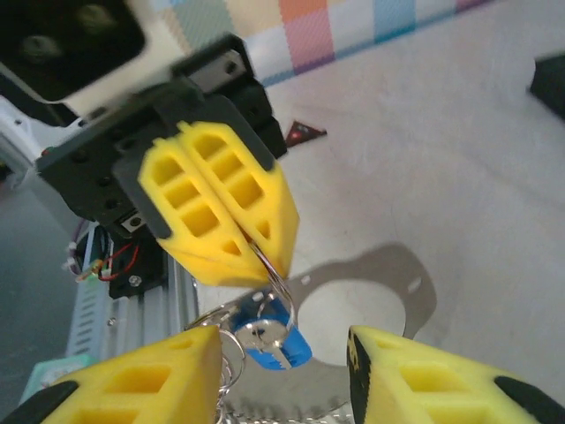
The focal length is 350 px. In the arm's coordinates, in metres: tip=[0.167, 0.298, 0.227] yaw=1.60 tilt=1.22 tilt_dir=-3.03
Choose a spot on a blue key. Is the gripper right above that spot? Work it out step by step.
Blue key: pixel (275, 341)
Spot straight below the gripper: below the image
Error right in the image ≈ -0.010 m
Error up in the image ≈ 0.013 m
Image right, in the arm's axes = (cos(yaw), sin(yaw)) = (cos(1.60), sin(1.60)) = (-0.029, 1.000)
Image up, in the arm's axes = (-sin(yaw), cos(yaw)) = (-1.000, -0.029)
Move = error right · image right + error up · image up = -0.010 · (-0.029, 1.000) + 0.013 · (-1.000, -0.029) = (-0.013, -0.010) m
New position = tip + move = (0.167, 0.298) + (-0.013, -0.010) = (0.154, 0.288) m
Distance to move = √((-0.013)² + (-0.010)²) = 0.016 m
Lined up (within 0.02 m)? 0.016 < 0.02, so yes
